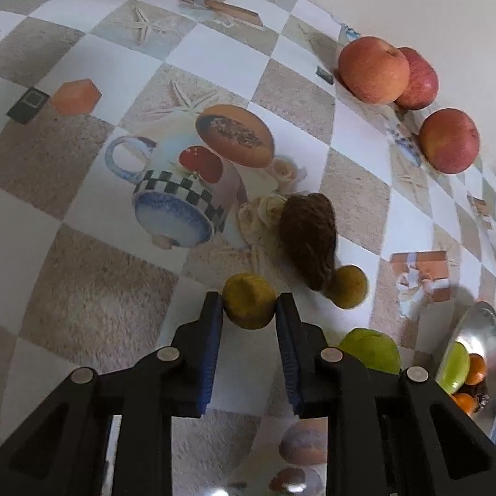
> What is the true length of the dark brown wrinkled fruit located at [309, 219], not its size in pixels?
5.3 cm
> How broad is the dark brown wrinkled fruit located at [309, 219]?
3.0 cm
> From the camera's point of view, which is nearer: the small yellow-brown round fruit located at [249, 297] or the dark brown wrinkled fruit located at [309, 219]?
the small yellow-brown round fruit
